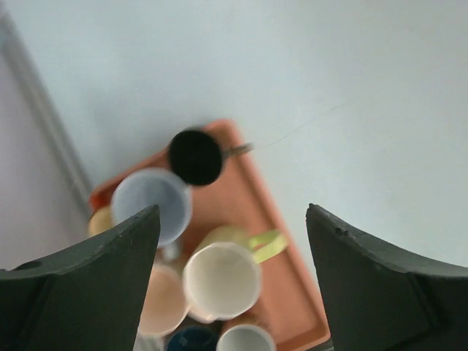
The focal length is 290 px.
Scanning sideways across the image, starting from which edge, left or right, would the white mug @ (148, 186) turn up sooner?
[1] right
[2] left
[2]
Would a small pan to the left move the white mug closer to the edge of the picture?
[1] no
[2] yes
[1]
